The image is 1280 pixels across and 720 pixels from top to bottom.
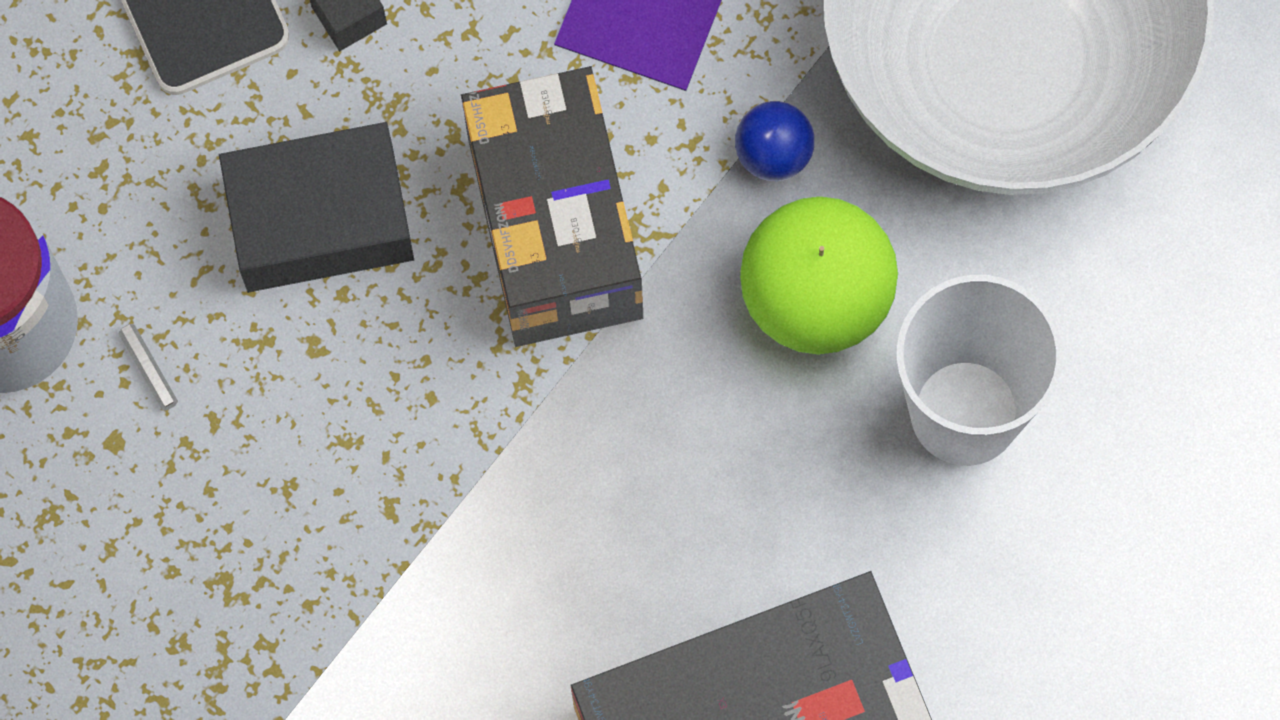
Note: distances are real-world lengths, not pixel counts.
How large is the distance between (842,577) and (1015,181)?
0.711 ft

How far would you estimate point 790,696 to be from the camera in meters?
1.98

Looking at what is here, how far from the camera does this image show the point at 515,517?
6.798 ft

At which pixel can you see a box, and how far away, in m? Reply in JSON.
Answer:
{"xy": [553, 206], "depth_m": 2.037}

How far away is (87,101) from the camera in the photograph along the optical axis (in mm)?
2132

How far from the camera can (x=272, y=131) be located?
6.974 feet

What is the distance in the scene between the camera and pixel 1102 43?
6.978ft

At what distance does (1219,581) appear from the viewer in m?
2.06

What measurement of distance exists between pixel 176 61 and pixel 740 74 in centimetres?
28.9

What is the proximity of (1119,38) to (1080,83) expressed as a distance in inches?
1.19

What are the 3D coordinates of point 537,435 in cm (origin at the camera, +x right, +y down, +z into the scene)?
(-5.1, 3.8, 208.3)

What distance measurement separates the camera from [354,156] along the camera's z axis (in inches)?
81.85

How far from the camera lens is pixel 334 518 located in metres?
2.07

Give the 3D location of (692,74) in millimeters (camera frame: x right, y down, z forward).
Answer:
(27, -146, 2129)

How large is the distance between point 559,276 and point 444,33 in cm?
18.0
